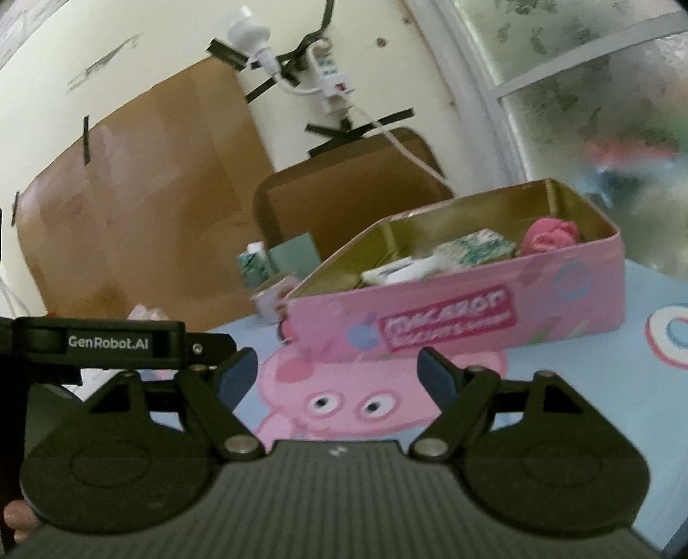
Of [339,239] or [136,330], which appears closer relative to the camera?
[136,330]

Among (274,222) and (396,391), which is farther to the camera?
(274,222)

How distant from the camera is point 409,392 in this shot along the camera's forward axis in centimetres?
21.1

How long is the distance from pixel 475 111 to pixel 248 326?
2.000 feet

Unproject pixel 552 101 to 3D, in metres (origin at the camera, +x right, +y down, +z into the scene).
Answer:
(0.342, -0.274, 0.365)

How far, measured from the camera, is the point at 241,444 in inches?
2.21

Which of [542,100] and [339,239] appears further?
[339,239]

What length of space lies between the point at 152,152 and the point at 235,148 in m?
0.189

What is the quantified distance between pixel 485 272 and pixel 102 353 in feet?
0.728

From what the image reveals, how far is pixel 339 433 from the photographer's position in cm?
19.7

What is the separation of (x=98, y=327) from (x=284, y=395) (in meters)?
0.179

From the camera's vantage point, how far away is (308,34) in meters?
0.510

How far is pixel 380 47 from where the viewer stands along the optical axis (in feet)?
1.798

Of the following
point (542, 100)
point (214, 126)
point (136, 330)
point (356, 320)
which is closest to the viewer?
point (136, 330)

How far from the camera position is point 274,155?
58.8cm

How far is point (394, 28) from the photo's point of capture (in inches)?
21.12

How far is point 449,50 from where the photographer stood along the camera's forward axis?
1.691 ft

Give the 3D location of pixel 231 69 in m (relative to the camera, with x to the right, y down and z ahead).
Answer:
(-0.219, -0.419, 0.530)

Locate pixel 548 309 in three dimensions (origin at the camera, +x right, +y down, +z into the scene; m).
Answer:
(0.143, 0.024, 0.180)

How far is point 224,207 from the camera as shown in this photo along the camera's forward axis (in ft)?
1.948

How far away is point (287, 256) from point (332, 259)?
0.598 ft

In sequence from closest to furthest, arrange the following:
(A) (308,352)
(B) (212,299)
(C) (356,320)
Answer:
(C) (356,320) → (A) (308,352) → (B) (212,299)

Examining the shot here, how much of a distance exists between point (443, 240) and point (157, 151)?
583 mm
